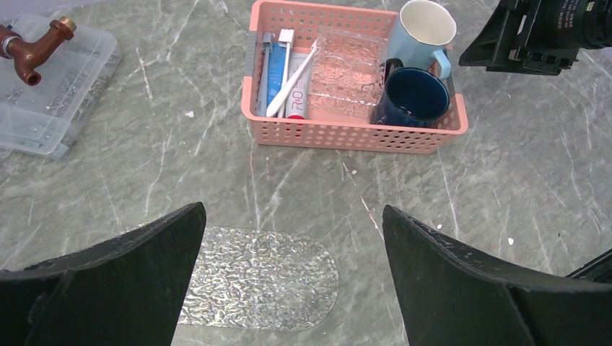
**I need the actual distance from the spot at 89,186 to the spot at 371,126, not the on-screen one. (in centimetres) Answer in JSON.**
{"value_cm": 38.0}

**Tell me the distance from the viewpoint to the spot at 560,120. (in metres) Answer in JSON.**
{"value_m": 0.535}

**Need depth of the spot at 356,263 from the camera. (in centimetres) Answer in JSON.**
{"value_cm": 40.9}

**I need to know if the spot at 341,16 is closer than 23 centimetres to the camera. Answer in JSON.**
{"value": false}

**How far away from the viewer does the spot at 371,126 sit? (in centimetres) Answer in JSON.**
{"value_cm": 39.9}

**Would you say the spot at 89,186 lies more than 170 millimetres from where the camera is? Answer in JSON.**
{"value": true}

